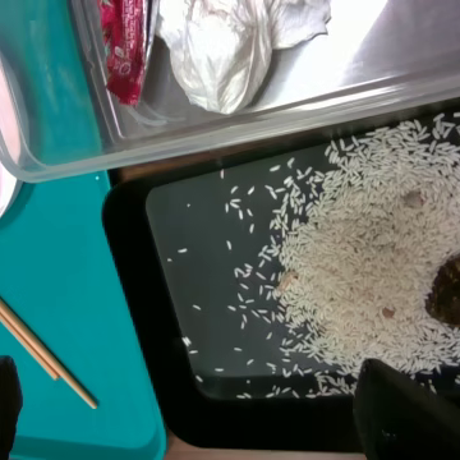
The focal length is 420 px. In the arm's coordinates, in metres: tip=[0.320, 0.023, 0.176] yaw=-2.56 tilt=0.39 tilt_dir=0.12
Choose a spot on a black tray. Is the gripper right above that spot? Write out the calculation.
Black tray: at (161, 208)
Spot straight below the gripper: (286, 214)
Error right in the picture ≈ -0.085 m
Error up in the picture ≈ -0.004 m
Picture right, in the arm's axes = (cos(yaw), sin(yaw)) = (cos(-2.56), sin(-2.56)) = (-0.836, -0.549)
Picture up, in the arm's axes = (-sin(yaw), cos(yaw)) = (0.549, -0.836)
Move = error right * picture right + error up * picture up = -0.085 * (-0.836, -0.549) + (-0.004) * (0.549, -0.836) = (0.069, 0.050) m
New position = tip + move = (0.320, 0.023) + (0.069, 0.050) = (0.389, 0.073) m
Length of the move = sqrt(0.069^2 + 0.050^2) = 0.085 m
Lined up (within 0.02 m)? 0.085 >= 0.02, so no
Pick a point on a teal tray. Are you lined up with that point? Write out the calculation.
Teal tray: at (40, 257)
Spot straight below the gripper: (286, 214)
Error right in the picture ≈ -0.196 m
Error up in the picture ≈ -0.053 m
Picture right, in the arm's axes = (cos(yaw), sin(yaw)) = (cos(-2.56), sin(-2.56)) = (-0.836, -0.549)
Picture up, in the arm's axes = (-sin(yaw), cos(yaw)) = (0.549, -0.836)
Move = error right * picture right + error up * picture up = -0.196 * (-0.836, -0.549) + (-0.053) * (0.549, -0.836) = (0.135, 0.152) m
New position = tip + move = (0.320, 0.023) + (0.135, 0.152) = (0.455, 0.175) m
Length of the move = sqrt(0.135^2 + 0.152^2) = 0.203 m
Lined up (within 0.02 m)? 0.203 >= 0.02, so no
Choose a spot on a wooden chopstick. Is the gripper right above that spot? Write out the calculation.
Wooden chopstick: at (0, 311)
Spot straight below the gripper: (286, 214)
Error right in the picture ≈ -0.240 m
Error up in the picture ≈ -0.107 m
Picture right, in the arm's axes = (cos(yaw), sin(yaw)) = (cos(-2.56), sin(-2.56)) = (-0.836, -0.549)
Picture up, in the arm's axes = (-sin(yaw), cos(yaw)) = (0.549, -0.836)
Move = error right * picture right + error up * picture up = -0.240 * (-0.836, -0.549) + (-0.107) * (0.549, -0.836) = (0.142, 0.221) m
New position = tip + move = (0.320, 0.023) + (0.142, 0.221) = (0.462, 0.244) m
Length of the move = sqrt(0.142^2 + 0.221^2) = 0.263 m
Lined up (within 0.02 m)? 0.263 >= 0.02, so no
